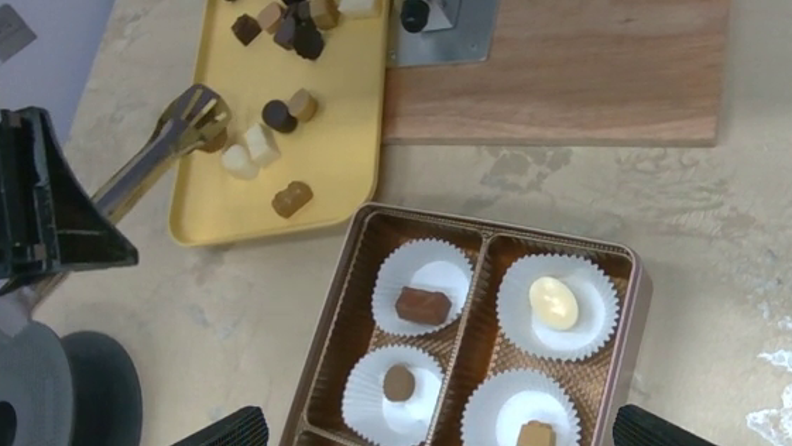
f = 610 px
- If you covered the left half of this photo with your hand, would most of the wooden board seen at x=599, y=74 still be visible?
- yes
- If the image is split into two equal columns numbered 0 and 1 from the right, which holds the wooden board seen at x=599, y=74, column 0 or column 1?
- column 0
